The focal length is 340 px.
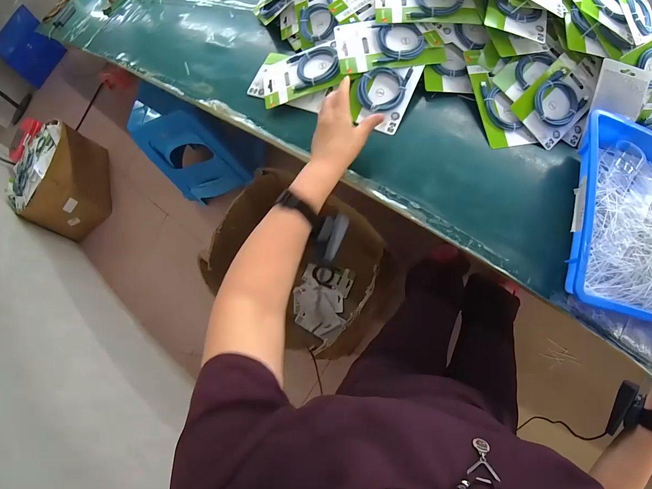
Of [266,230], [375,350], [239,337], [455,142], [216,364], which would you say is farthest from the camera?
[375,350]

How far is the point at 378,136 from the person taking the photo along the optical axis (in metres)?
0.522

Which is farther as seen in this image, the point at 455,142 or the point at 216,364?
the point at 455,142

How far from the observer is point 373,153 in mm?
517

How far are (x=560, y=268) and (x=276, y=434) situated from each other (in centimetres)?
43.7

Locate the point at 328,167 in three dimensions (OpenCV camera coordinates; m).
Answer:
(0.002, -0.099, 0.426)

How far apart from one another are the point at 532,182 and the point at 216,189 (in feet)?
3.685

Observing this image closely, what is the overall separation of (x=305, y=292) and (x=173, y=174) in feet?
2.255

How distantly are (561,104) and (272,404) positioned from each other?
58.5cm

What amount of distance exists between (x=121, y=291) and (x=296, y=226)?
54.74 inches

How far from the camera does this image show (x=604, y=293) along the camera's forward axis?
1.187 ft

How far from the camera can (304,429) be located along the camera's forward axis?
208mm

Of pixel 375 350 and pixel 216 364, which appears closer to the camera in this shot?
pixel 216 364

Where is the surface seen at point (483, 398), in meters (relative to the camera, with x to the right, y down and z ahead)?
(0.259, 0.261, 0.477)

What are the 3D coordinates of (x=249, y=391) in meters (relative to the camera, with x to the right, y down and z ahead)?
(-0.062, 0.112, 0.238)

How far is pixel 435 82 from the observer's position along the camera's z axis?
50.4cm

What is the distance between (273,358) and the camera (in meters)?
0.345

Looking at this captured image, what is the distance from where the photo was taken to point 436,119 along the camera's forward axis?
50.9 cm

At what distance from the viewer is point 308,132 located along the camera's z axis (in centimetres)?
55.3

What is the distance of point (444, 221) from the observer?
0.462 m

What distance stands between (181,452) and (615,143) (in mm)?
672

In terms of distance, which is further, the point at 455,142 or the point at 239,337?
the point at 455,142

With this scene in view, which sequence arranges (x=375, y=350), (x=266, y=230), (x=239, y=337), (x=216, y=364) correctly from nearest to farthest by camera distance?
(x=216, y=364) < (x=239, y=337) < (x=266, y=230) < (x=375, y=350)
